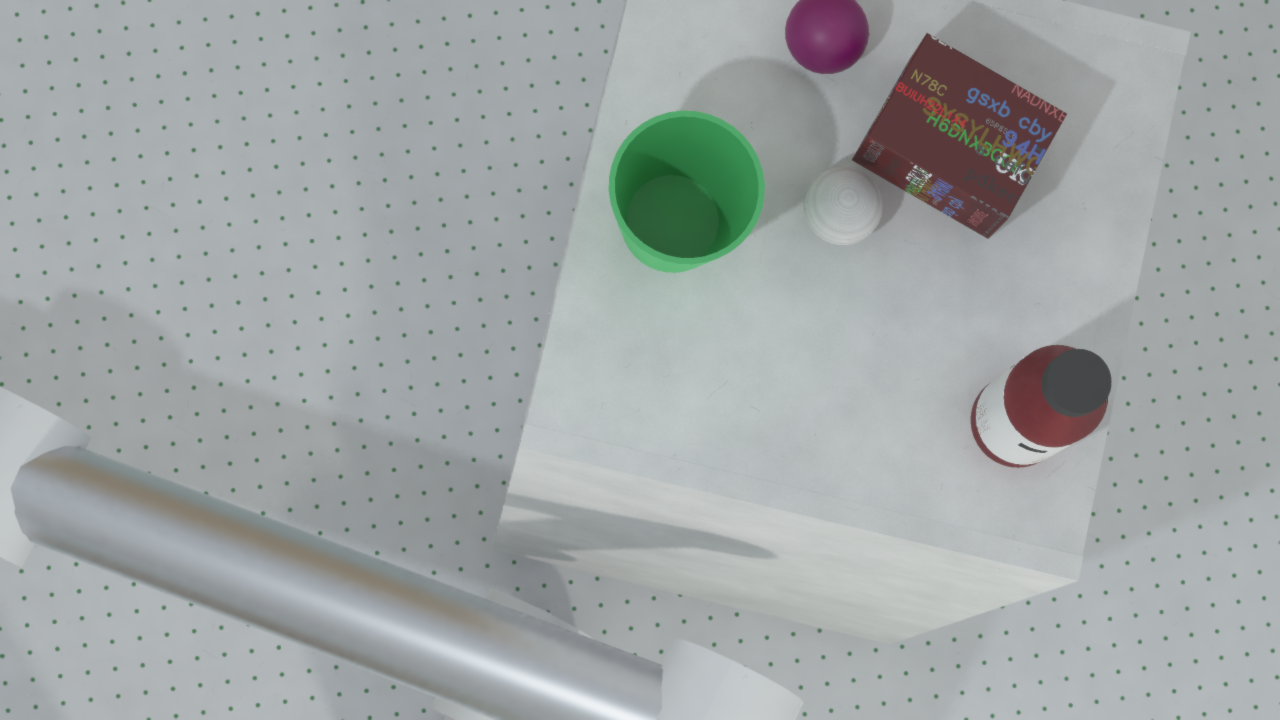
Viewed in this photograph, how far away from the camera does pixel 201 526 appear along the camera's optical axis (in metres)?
1.663

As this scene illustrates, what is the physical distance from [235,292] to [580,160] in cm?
26.4

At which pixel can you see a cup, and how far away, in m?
(685,190), 1.468 m

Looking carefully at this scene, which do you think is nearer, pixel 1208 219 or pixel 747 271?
pixel 747 271

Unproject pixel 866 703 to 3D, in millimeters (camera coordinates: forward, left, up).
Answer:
(2038, -160, -242)

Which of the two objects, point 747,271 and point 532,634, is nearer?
point 747,271

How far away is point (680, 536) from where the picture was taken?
167.4 cm

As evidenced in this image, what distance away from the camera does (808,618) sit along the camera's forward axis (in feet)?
6.546

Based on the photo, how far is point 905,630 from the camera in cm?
192.0

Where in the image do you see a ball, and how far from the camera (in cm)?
(827, 34), 144.7 cm

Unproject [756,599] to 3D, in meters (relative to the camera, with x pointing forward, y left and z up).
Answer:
(1.946, -0.078, -0.161)

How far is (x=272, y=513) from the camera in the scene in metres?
2.027

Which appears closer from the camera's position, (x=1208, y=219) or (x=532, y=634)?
(x=532, y=634)

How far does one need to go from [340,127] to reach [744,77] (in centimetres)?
64.8

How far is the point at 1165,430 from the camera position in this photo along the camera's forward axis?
208.3 cm

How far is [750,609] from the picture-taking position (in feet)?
6.657

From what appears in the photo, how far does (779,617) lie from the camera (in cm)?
203.8

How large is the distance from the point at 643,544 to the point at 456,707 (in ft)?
0.667

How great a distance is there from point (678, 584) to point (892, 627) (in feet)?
0.497
